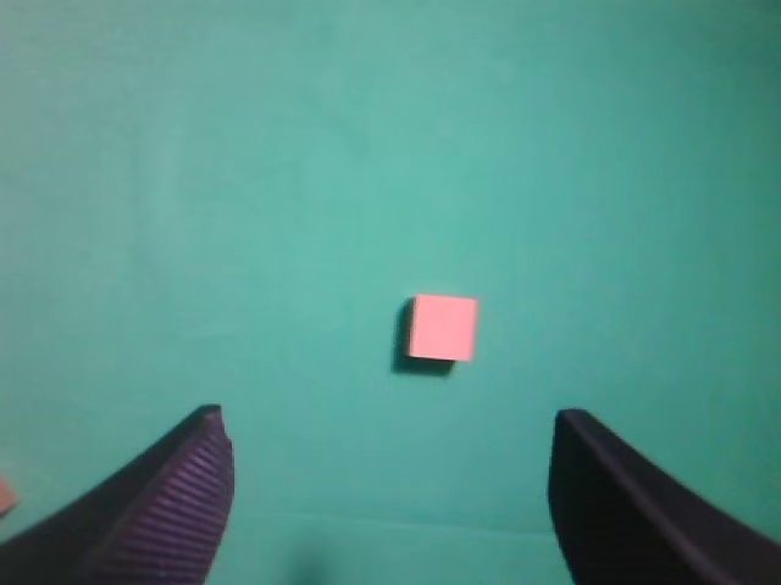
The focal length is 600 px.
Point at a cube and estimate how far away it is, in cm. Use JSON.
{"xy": [443, 329], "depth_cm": 29.1}
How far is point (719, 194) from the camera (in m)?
0.362
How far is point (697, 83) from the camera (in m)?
0.369
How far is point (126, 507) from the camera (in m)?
0.080
